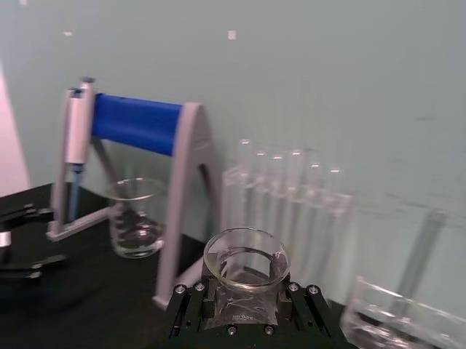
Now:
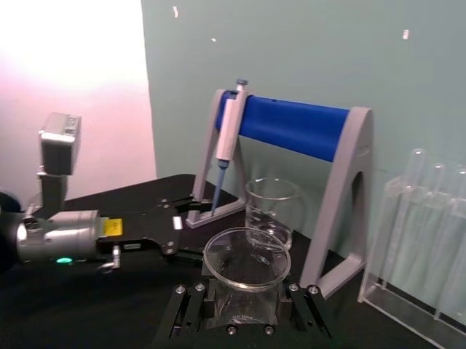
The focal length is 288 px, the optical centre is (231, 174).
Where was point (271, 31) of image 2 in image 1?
[122, 27]
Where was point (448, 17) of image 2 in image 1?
[258, 21]
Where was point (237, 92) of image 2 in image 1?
[82, 90]
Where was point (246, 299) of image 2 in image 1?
moved
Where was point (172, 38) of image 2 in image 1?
[23, 29]
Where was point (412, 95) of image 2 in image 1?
[244, 91]
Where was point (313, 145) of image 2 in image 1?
[157, 141]
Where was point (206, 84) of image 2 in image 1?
[67, 83]
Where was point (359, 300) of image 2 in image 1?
hidden
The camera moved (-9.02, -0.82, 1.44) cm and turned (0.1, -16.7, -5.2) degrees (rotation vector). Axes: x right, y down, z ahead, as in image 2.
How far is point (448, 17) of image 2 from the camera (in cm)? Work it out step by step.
Same point in image 1: (258, 21)
Lens distortion: small
Corrected for the turn = (258, 21) rotated by (-0.1, 16.7, 5.2) degrees = (363, 16)
Parallax in x = 363 - 448 = -85 px
Pixels from centre = 363 - 231 = 132 px
Depth = (focal length * move right - pixels from centre * move ahead) / parallax = (288 * (-9.02) - 132 * 1.44) / (-85) = (-2597.76 - 190.08) / (-85) = -2787.84 / (-85) = 32.8 cm
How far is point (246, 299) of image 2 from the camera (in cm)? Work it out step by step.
Same point in image 1: it moved, so can't triangulate
Depth ~ 14.7 cm
